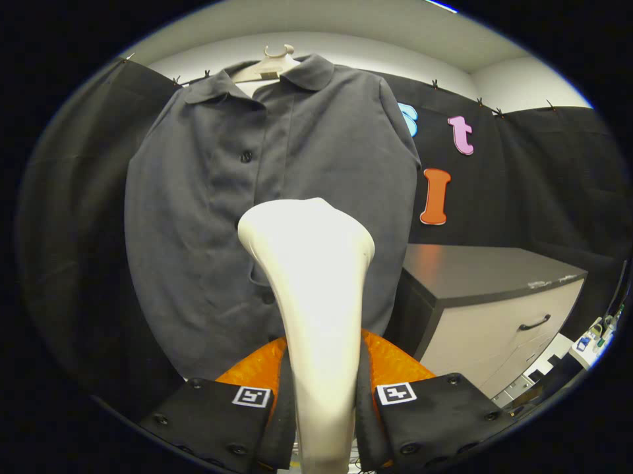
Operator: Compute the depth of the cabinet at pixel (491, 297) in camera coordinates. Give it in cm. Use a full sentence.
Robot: In camera coordinates, the cabinet at pixel (491, 297) has a depth of 21.1cm.
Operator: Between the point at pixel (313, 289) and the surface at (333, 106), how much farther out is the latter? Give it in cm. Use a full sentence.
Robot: The distance from the camera to the surface at (333, 106) minus the distance to the point at pixel (313, 289) comes out to 15.9cm.
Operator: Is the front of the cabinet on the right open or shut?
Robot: Shut
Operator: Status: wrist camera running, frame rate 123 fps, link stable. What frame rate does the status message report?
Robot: 123 fps
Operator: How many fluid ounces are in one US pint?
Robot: 16 fluid ounces
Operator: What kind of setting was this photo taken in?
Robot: It is an indoor space enclosed by black curtains.
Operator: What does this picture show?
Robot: A gripper holds a smooth white object in front of a dark grey collared garment on a hanger, with a cabinet and colourful letters behind it.
